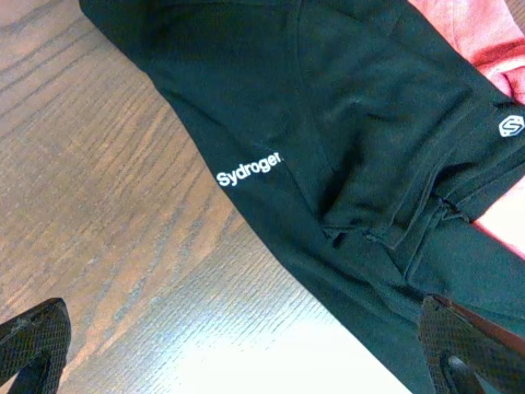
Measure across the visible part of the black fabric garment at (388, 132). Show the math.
Physical span ≈ 22.2 cm
Edges: (272, 251), (462, 58)
Apparent span = √((462 − 272)² + (251 − 58)²) = 271 px
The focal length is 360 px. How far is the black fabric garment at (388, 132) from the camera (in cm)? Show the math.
Depth = focal length × physical span ÷ apparent span = 360 × 22.2 ÷ 271 = 29.5 cm
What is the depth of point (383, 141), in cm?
29.0
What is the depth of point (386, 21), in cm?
28.8
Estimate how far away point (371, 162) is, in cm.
28.9
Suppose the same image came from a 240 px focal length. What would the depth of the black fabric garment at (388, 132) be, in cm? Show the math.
Depth = focal length × physical span ÷ apparent span = 240 × 22.2 ÷ 271 = 19.7 cm
